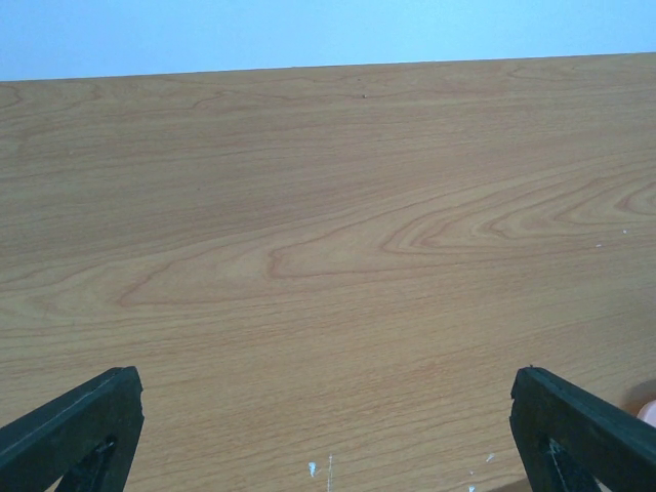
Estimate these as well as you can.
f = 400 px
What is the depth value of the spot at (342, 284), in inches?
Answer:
12.0 inches
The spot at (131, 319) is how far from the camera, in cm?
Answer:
27.4 centimeters
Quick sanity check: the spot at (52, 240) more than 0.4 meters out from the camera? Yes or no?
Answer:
No
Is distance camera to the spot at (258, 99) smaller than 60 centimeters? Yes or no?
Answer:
Yes
